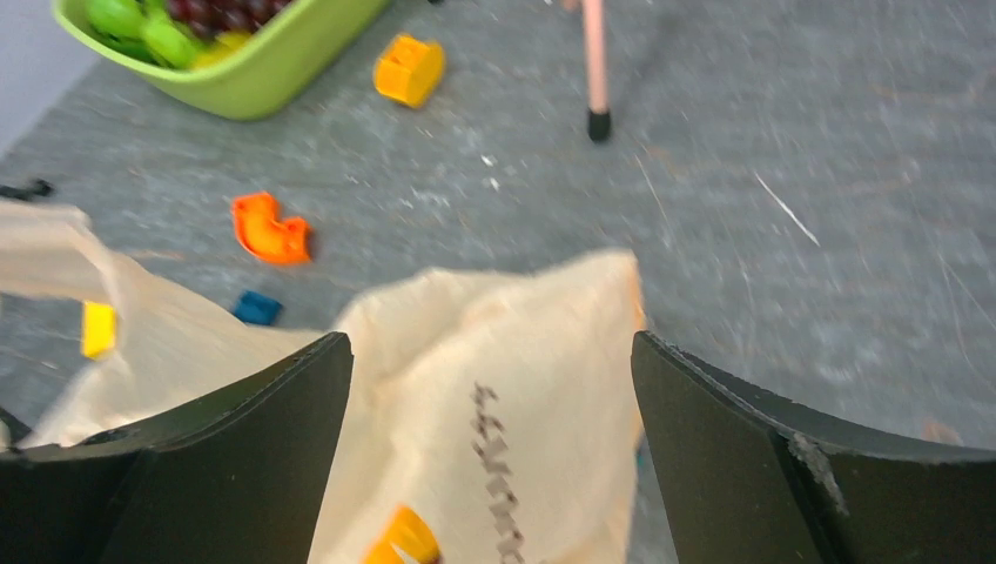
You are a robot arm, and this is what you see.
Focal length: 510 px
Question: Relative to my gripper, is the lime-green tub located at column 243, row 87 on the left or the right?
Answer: left

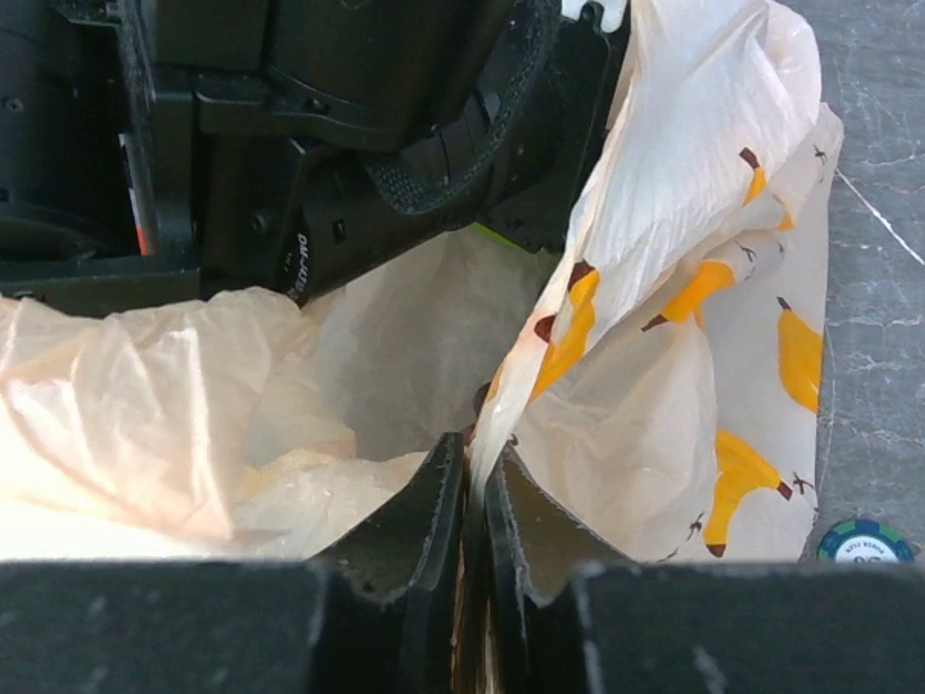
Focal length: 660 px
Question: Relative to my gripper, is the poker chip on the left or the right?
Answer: right

